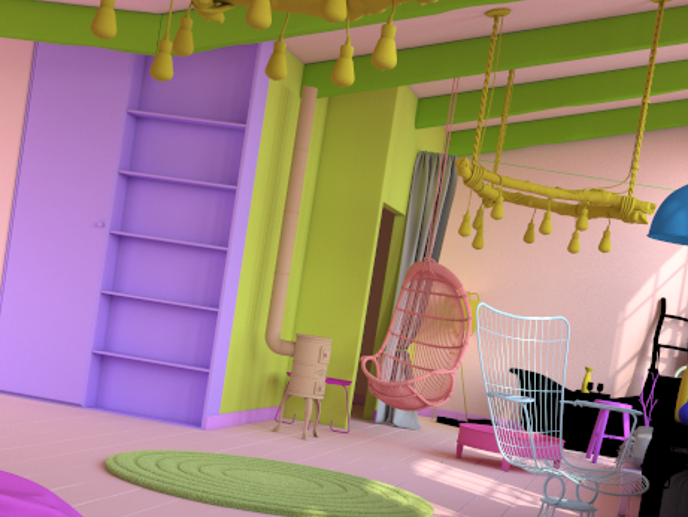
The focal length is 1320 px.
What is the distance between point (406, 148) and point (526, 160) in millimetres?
2598

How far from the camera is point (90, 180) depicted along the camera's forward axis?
10415mm

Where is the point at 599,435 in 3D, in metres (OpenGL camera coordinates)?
(2.44, -1.69, -12.52)

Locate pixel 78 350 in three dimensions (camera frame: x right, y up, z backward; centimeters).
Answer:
(-208, -72, -1034)

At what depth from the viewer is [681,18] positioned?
10.7 m

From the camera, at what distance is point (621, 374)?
14.8 metres

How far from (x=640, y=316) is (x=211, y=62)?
644cm

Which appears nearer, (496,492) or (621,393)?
(496,492)

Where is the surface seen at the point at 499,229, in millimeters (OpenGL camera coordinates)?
(1770, 325, -15175)

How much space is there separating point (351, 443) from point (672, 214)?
4.88 metres

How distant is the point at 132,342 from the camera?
10.5 meters

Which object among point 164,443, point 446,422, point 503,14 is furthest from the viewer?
point 446,422

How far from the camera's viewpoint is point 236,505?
262 inches

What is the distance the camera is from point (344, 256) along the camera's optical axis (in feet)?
40.0

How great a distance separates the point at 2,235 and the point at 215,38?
2.53 meters

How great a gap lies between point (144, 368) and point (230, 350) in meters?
0.70

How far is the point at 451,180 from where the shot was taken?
1347 cm

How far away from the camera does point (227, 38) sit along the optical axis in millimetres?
9413

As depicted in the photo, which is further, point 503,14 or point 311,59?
point 311,59

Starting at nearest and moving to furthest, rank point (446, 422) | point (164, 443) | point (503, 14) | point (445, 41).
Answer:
point (164, 443), point (503, 14), point (445, 41), point (446, 422)

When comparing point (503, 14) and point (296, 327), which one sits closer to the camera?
point (503, 14)

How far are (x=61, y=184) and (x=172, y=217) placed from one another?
891 millimetres

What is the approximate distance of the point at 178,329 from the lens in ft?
34.3
